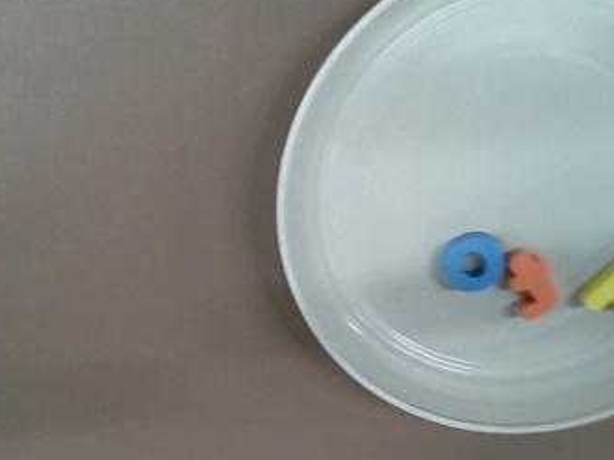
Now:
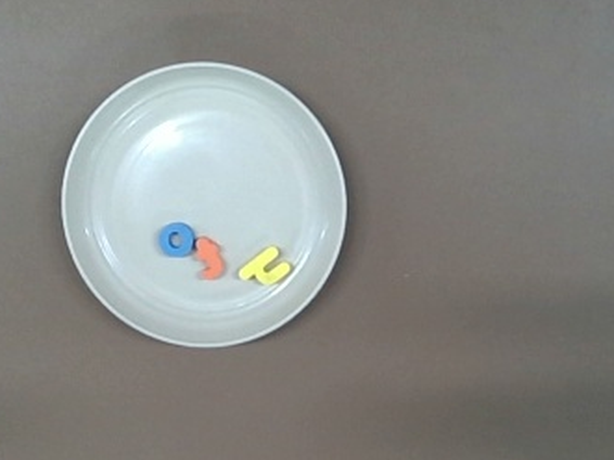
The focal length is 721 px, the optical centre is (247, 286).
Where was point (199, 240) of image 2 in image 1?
[511, 257]
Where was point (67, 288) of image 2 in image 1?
[289, 356]
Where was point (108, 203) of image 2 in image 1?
[348, 217]
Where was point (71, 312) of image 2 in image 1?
[299, 390]
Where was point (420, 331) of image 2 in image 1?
out of view
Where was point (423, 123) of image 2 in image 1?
out of view
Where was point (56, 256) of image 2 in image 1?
[265, 311]
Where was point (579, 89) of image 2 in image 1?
out of view
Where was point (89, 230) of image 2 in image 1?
[325, 270]
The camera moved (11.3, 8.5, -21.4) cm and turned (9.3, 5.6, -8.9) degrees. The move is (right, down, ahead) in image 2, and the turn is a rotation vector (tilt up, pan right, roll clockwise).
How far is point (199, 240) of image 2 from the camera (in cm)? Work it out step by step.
In image 1: (511, 257)
Lens distortion: small
Corrected for the turn = (511, 257) rotated by (-9.3, -5.6, 8.9) degrees = (428, 408)
Parallax in x = 428 − 199 = 229 px
Pixels from centre = 428 − 247 = 181 px
Depth = (focal length × move right − pixels from centre × move ahead) / parallax = (721 × 11.3 − 181 × (-21.4)) / 229 = (8147.3 − (-3873.4)) / 229 = 12020.7 / 229 = 52.5 cm
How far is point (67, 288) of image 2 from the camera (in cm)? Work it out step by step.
In image 1: (289, 356)
Lens distortion: small
Corrected for the turn = (289, 356) rotated by (-9.3, -5.6, 8.9) degrees = (198, 477)
Parallax in y = 477 − 288 = 189 px
Pixels from centre = 477 − 286 = 191 px
Depth = (focal length × move down − pixels from centre × move ahead) / parallax = (721 × 8.5 − 191 × (-21.4)) / 189 = (6128.5 − (-4087.4)) / 189 = 10215.9 / 189 = 54.1 cm
